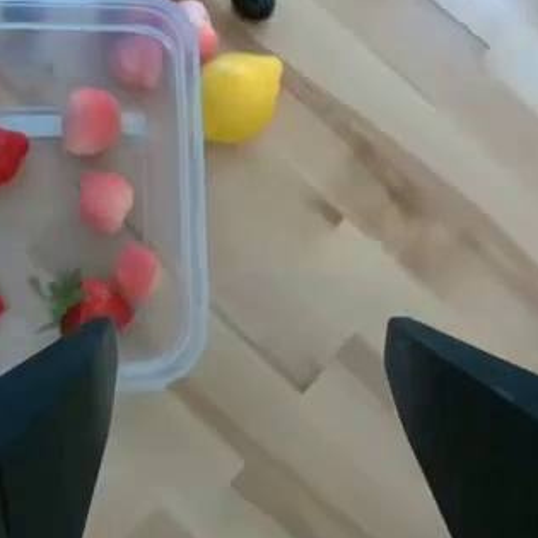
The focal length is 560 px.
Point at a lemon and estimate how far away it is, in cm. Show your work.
Position in the image: (241, 76)
Opposite edges: (242, 53), (242, 140)
Size in the image = 140 - 53 = 87 px
True size ~ 4.3 cm
Depth = focal length * true size / size in the image = 560 * 4.3 / 87 = 27.7 cm
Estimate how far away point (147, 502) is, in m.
0.270
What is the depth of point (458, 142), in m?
0.322
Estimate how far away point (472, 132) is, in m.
0.324
